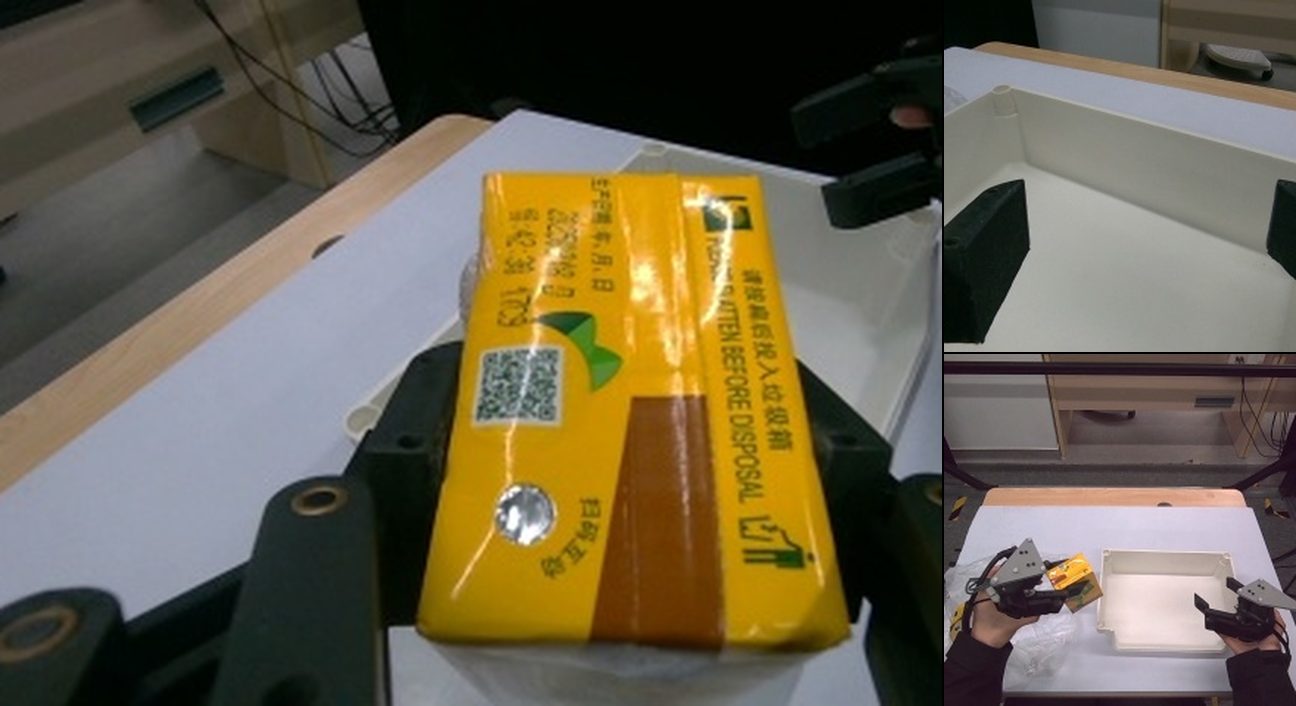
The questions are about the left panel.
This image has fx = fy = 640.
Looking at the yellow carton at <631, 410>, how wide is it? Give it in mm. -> 42 mm.
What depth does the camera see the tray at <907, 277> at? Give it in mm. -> 360 mm.
